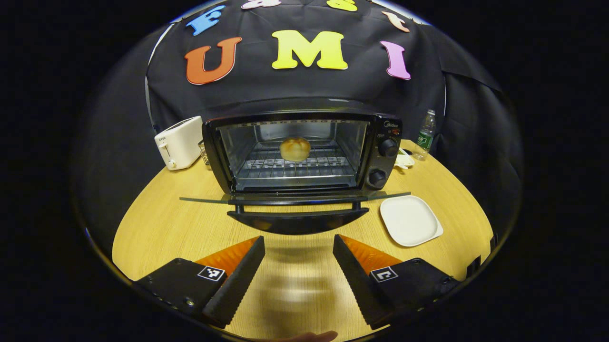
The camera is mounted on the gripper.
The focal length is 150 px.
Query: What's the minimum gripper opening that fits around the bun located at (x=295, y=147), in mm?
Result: around 62 mm
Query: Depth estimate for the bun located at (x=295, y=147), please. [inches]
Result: around 11.8 in
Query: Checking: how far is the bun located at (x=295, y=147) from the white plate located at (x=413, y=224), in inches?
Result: around 11.4 in
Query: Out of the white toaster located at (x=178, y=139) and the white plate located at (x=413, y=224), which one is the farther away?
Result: the white toaster
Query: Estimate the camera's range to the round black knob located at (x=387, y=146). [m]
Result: around 0.206 m
